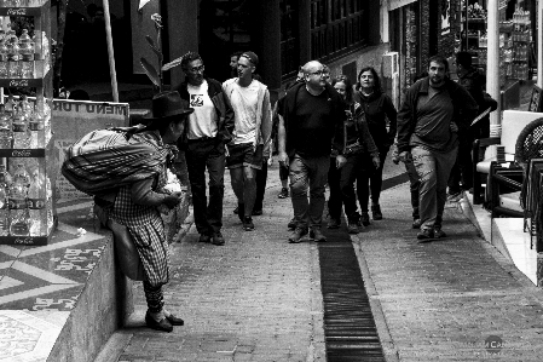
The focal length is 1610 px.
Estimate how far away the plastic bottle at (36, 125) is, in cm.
1141.8
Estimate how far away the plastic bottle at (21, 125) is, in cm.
1137.2
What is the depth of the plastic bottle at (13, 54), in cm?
1133.5
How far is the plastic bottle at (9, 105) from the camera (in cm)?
1147.4
